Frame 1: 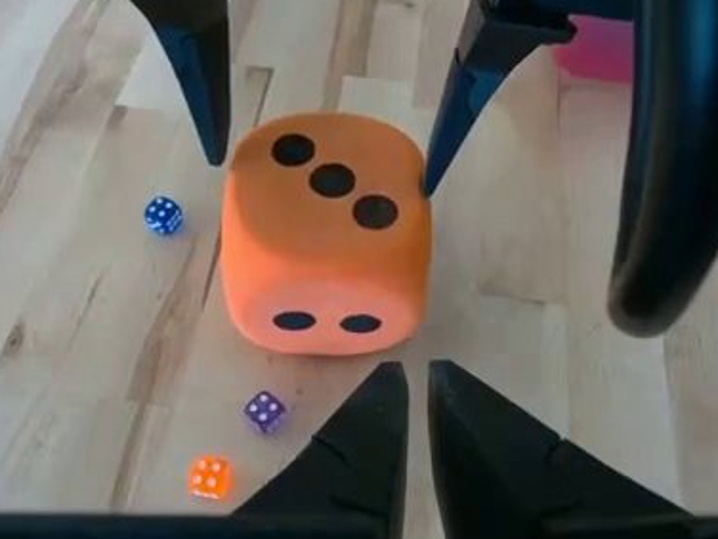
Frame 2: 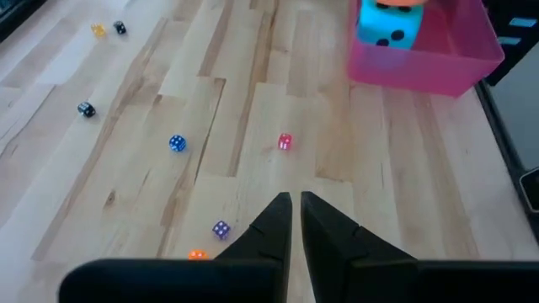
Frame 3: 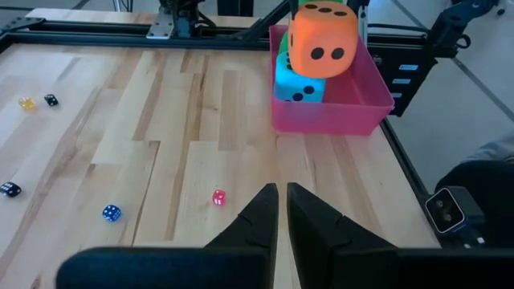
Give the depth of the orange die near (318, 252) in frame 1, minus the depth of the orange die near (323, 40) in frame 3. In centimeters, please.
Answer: -11.9 cm
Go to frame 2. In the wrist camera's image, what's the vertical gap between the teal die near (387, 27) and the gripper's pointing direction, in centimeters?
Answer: 9.1 cm up
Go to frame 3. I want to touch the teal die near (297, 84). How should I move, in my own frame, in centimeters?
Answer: 4.8 cm to the right, then 0.8 cm up, then 31.6 cm forward
